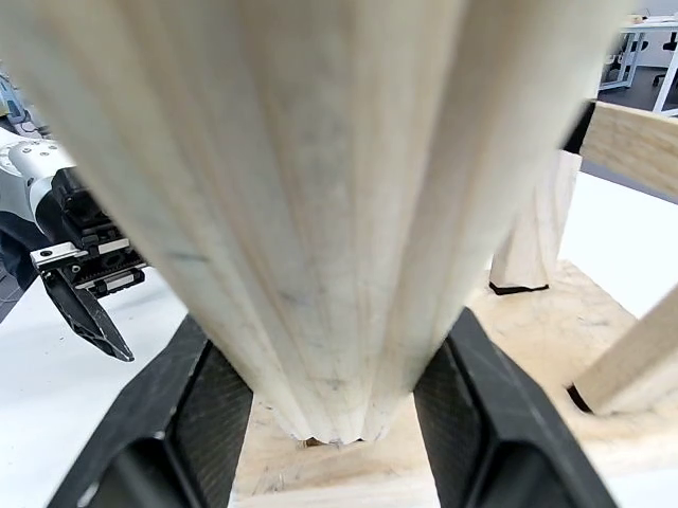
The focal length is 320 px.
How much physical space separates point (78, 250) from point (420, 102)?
0.247 metres

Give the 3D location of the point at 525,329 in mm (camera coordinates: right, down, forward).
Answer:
(112, 33, 191)

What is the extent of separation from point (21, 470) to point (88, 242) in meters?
0.154

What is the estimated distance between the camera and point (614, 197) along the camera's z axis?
359 mm

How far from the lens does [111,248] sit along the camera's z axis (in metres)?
0.217

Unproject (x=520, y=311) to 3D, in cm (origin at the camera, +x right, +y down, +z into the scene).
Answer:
(11.8, 2.4, 20.5)

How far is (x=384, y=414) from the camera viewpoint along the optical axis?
0.091m

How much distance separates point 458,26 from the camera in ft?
0.095

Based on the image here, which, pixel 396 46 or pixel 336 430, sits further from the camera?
pixel 336 430

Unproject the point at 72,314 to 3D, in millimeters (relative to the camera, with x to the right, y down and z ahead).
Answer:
(-169, 26, 206)

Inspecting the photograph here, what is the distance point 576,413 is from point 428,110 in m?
0.173

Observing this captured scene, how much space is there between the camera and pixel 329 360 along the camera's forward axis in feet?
0.206

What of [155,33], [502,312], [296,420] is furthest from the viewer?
[502,312]

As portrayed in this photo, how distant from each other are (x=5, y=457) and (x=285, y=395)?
0.268 meters

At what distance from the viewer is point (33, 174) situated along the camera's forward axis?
0.770 ft

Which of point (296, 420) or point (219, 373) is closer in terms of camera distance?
point (219, 373)

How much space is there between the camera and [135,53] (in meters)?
0.029

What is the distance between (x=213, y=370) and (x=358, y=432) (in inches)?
2.20

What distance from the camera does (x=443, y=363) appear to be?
63 millimetres

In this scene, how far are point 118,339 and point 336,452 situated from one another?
158mm

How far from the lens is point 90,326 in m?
0.203

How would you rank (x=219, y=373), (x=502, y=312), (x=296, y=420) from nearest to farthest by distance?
(x=219, y=373)
(x=296, y=420)
(x=502, y=312)

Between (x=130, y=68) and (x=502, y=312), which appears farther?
(x=502, y=312)
